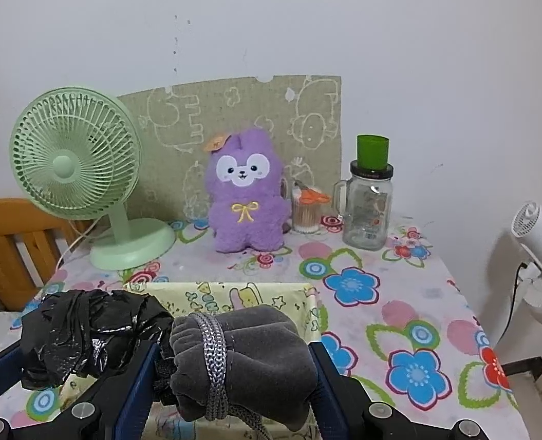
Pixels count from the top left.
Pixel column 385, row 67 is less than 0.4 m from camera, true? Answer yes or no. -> No
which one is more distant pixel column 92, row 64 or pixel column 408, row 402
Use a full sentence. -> Of pixel column 92, row 64 and pixel column 408, row 402, the camera is farther from pixel column 92, row 64.
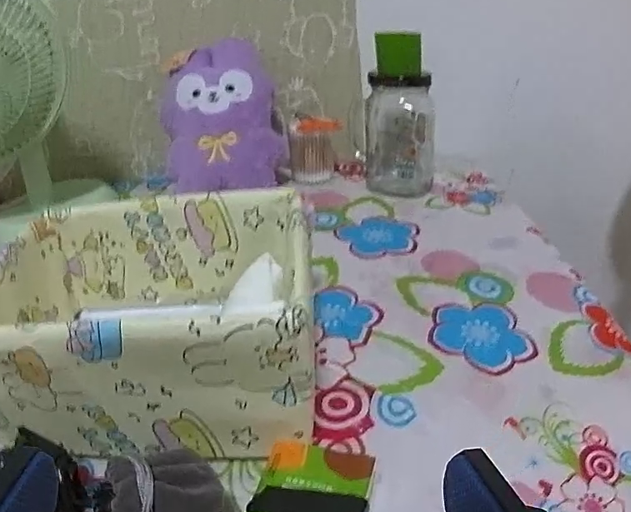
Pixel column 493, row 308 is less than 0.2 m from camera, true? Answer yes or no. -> No
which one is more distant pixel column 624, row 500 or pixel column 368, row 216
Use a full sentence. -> Of pixel column 624, row 500 and pixel column 368, row 216, the camera is farther from pixel column 368, row 216.
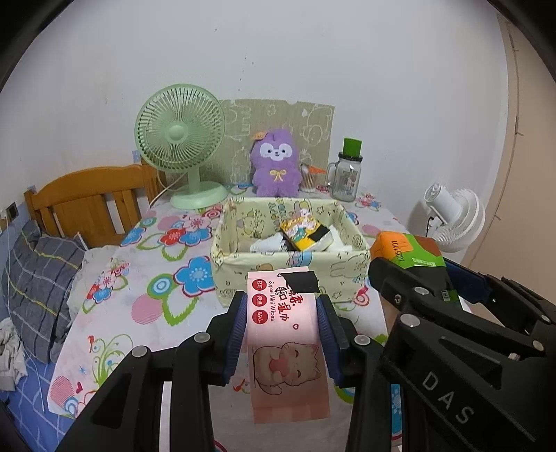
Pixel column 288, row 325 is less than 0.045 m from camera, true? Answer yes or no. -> No
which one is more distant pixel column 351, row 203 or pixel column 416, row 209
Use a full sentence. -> Of pixel column 351, row 203 and pixel column 416, row 209, the camera is farther from pixel column 416, row 209.
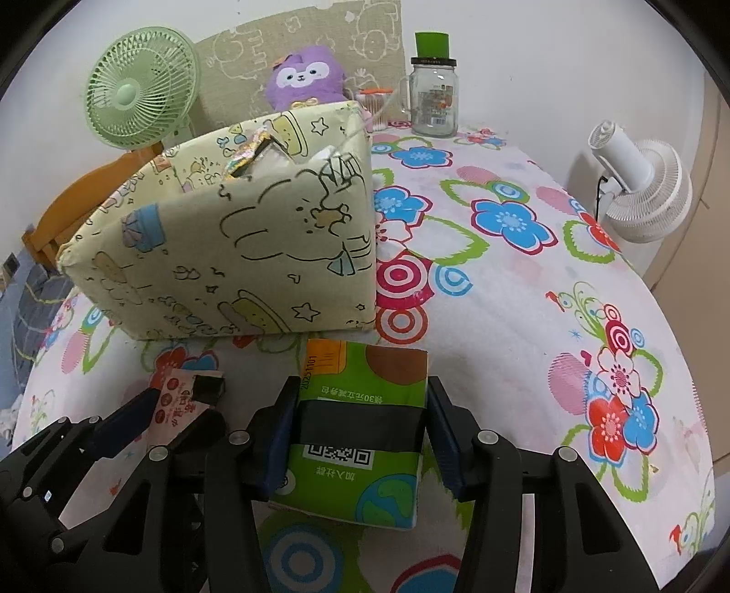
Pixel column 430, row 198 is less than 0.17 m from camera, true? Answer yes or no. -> No
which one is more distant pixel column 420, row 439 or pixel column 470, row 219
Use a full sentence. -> Of pixel column 420, row 439 and pixel column 470, row 219, the camera is farther from pixel column 470, row 219.
